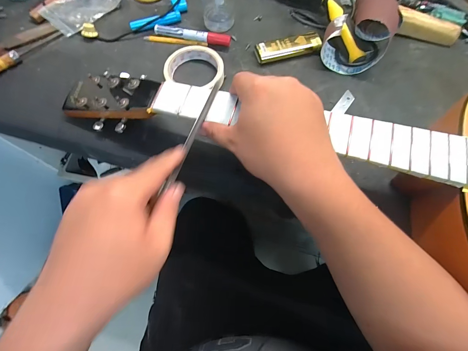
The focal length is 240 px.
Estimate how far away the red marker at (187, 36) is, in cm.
41.9
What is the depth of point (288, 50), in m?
0.405
